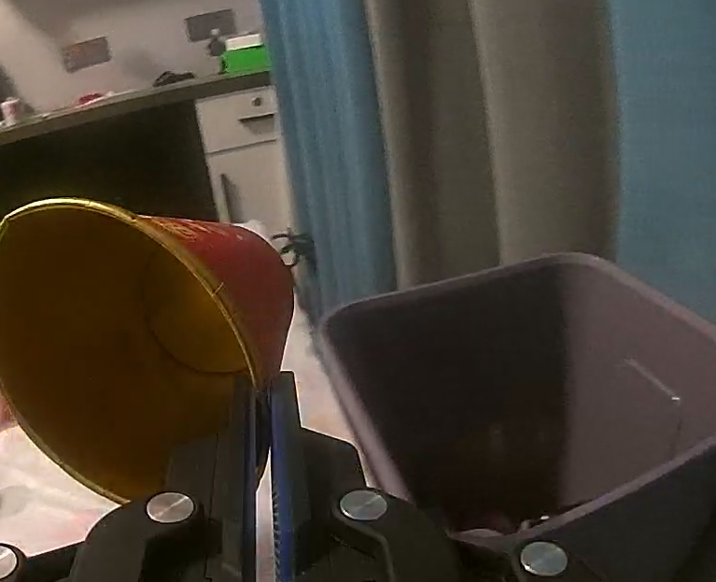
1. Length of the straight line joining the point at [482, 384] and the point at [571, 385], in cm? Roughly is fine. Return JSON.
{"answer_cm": 9}
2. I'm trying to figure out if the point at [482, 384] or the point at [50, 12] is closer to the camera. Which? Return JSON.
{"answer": "point at [482, 384]"}
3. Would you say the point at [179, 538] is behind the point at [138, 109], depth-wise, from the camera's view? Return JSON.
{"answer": false}
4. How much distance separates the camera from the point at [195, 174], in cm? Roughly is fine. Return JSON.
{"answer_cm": 157}
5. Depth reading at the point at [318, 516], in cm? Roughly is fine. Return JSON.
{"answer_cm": 8}
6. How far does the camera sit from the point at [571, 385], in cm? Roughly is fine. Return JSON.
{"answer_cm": 48}
